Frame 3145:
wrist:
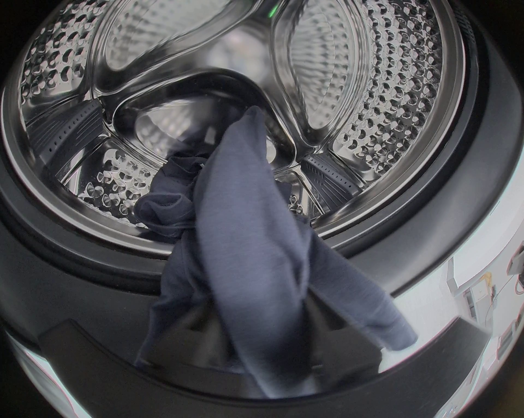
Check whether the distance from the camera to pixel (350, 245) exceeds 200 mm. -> No.
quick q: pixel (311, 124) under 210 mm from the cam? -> No.
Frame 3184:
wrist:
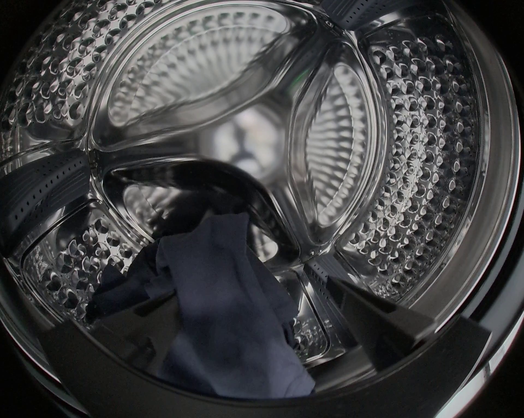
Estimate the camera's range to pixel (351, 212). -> 260 mm.
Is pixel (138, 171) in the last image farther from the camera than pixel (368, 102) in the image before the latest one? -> No.
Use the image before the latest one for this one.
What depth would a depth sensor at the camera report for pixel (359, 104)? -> 215 mm.
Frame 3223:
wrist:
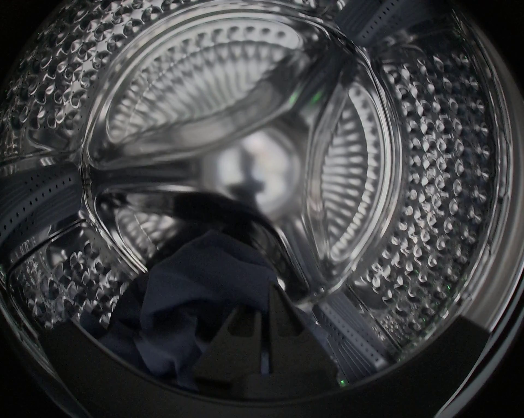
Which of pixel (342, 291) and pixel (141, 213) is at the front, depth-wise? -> Pixel (141, 213).
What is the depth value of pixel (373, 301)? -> 168 mm.
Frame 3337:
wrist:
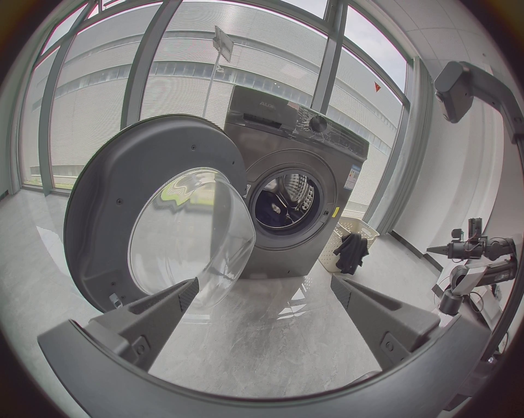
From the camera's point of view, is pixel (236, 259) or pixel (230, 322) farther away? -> Pixel (230, 322).
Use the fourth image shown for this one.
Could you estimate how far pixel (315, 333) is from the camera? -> 499 mm.
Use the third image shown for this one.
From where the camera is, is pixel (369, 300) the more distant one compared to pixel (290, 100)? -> Yes.
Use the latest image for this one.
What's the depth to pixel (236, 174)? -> 347 mm.
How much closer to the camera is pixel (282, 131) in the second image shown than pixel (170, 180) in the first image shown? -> 74 mm.
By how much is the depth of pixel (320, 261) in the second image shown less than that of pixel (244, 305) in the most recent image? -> 344 mm.
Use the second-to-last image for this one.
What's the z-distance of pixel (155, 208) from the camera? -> 142 mm.
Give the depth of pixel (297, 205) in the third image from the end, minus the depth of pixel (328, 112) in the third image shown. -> 84 mm.
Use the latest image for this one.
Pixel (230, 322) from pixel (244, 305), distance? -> 112 mm.
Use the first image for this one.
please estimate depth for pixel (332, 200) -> 223 mm.
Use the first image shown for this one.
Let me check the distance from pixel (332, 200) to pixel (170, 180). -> 285 mm.
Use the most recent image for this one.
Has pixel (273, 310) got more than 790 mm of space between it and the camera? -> No.
